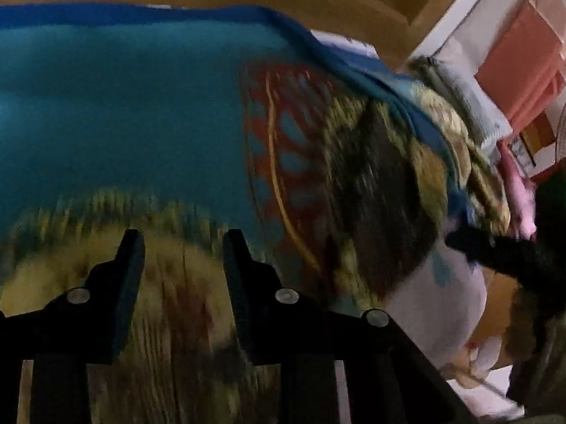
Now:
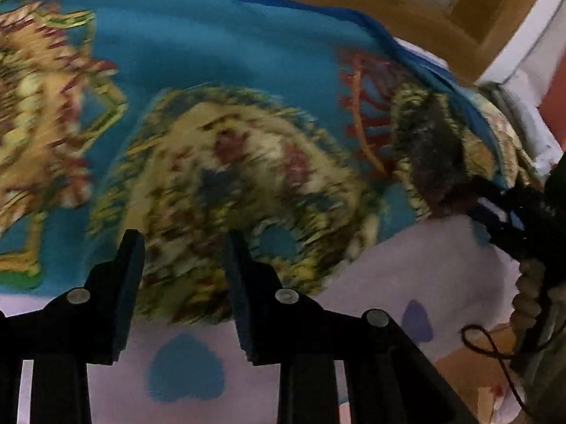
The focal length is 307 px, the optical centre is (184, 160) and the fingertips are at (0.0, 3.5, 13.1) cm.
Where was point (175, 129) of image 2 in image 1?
[5, 300]
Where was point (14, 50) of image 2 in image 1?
out of view
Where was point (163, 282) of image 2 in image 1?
out of view
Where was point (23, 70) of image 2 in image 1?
out of view
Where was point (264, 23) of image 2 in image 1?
[130, 54]
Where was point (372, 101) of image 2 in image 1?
[295, 145]
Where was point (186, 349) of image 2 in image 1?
out of view
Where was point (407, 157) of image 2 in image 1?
[351, 239]
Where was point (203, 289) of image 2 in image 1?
out of view
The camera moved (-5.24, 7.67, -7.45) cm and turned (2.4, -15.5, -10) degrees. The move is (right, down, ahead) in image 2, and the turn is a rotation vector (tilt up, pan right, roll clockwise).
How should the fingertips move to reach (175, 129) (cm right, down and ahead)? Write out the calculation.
Same point in image 1: (5, 300)
Lens distortion: too large to triangulate
Depth: about 20.1 cm
Right of the camera = (x - centre x) * depth / focal length = (175 - 184) * 20.1 / 307 = -0.6 cm
Down from the camera = (y - centre y) * depth / focal length = (129 - 160) * 20.1 / 307 = -2.0 cm
Offset = (right, down, depth) - fingertips = (-0.6, -2.0, 20.1) - (0.0, 3.5, 13.1) = (-0.6, -5.5, 7.0) cm
If I closed now, would that point be between the fingertips? no
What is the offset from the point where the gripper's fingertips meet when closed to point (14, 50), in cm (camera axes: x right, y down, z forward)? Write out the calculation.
Same point in image 1: out of view, so can't triangulate
Depth: about 21.4 cm
Right of the camera: about -14.1 cm
Down from the camera: about -9.2 cm
Offset = (right, down, depth) - fingertips = (-14.1, -9.2, 21.4) - (0.0, 3.5, 13.1) = (-14.1, -12.7, 8.3) cm
If I closed now, would that point be between the fingertips? no
